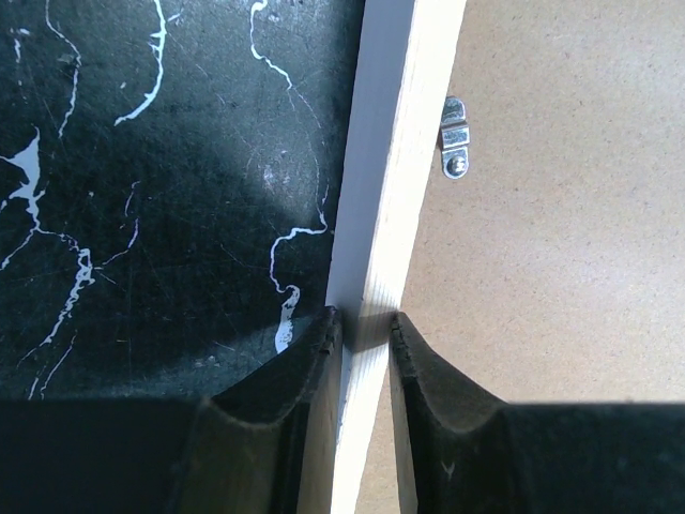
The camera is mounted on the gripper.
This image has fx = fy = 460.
**Please report the distance between the lens and pixel column 643, row 63.
A: 3in B: 6in**
B: 6in

**Checking: how far is pixel column 385, row 484 from my camera right now?
A: 5in B: 3in C: 2in D: 8in**
D: 8in

**Which sits closer to the camera, pixel column 489, row 376 or pixel column 148, row 357, in this frame?
A: pixel column 489, row 376 B: pixel column 148, row 357**
B: pixel column 148, row 357

**Estimate how far from the lens pixel column 574, row 272 is.
A: 10in B: 7in**
B: 7in

